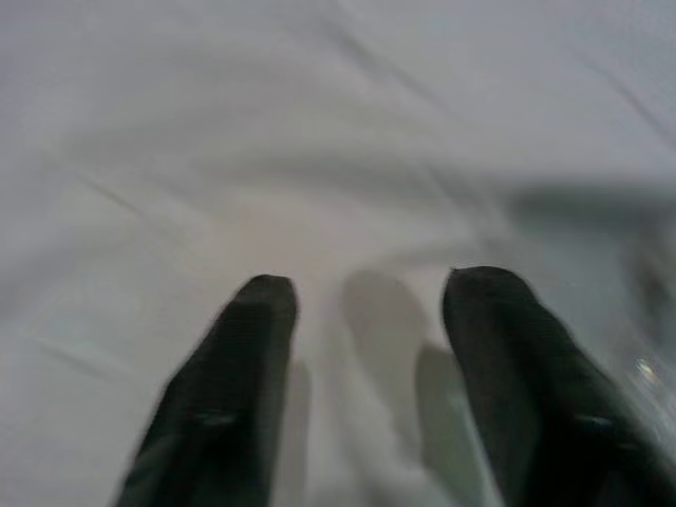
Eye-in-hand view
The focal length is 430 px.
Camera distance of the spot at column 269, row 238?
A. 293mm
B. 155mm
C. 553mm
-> B
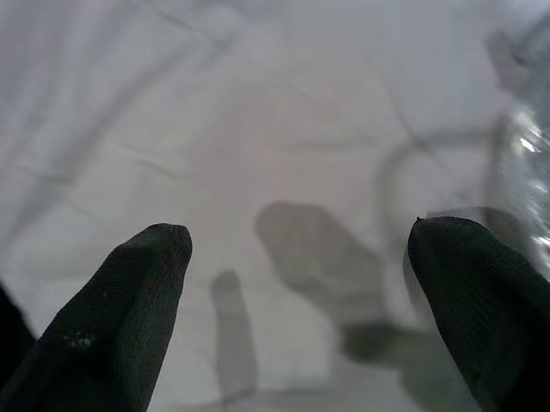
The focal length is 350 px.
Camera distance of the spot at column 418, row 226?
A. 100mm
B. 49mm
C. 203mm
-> A
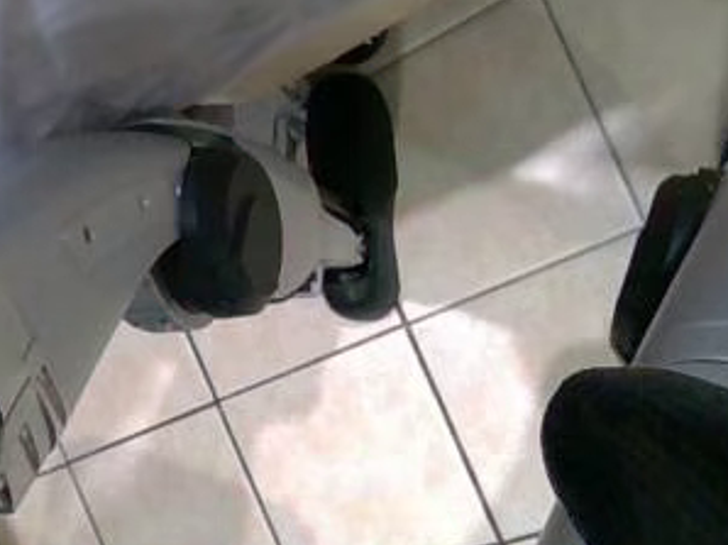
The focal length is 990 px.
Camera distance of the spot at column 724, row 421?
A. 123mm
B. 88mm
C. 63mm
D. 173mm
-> B
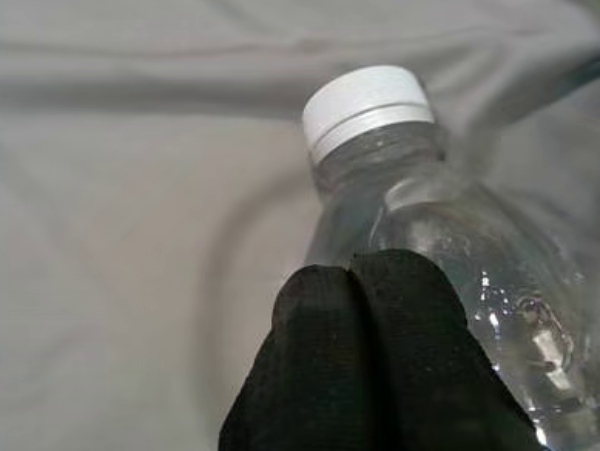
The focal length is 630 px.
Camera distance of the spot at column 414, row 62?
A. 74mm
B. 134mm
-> B
